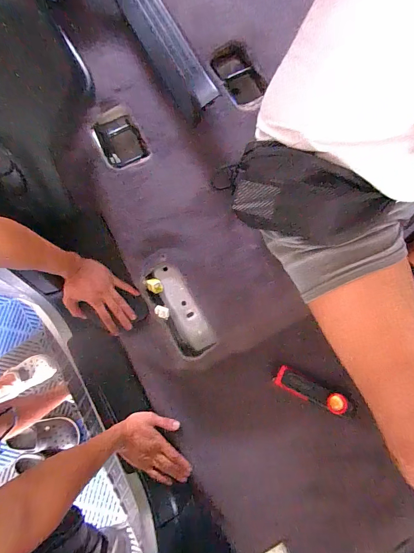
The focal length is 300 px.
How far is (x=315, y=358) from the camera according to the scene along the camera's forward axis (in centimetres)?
62.4

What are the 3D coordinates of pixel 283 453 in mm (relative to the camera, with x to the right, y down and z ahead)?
(158, 366, 622)

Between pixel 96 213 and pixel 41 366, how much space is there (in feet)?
2.94

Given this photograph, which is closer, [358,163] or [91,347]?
[358,163]

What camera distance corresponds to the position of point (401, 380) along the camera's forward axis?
1.112ft

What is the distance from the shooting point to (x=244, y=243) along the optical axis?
568 mm

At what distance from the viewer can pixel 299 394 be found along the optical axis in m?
0.63

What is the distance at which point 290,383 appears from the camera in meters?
0.64

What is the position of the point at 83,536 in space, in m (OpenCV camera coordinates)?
(-0.217, 0.456, 0.526)

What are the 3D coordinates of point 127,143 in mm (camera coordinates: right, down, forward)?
(-196, -328, 739)

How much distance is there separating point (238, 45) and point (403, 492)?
37.59 inches

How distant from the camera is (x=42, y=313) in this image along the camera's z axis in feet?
2.35

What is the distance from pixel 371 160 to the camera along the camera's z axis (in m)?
0.36

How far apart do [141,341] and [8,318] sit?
91.1 centimetres

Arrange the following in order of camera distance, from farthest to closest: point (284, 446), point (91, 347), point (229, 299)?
point (91, 347), point (284, 446), point (229, 299)

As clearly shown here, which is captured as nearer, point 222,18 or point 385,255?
point 385,255

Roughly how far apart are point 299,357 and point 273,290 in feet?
0.60

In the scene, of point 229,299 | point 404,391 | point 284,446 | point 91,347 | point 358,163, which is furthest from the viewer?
point 91,347

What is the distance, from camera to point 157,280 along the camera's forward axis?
56.6cm

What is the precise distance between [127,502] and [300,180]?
89.7 cm

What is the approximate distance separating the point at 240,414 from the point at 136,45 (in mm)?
804

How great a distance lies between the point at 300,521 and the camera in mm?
601

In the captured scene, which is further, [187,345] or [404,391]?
[187,345]
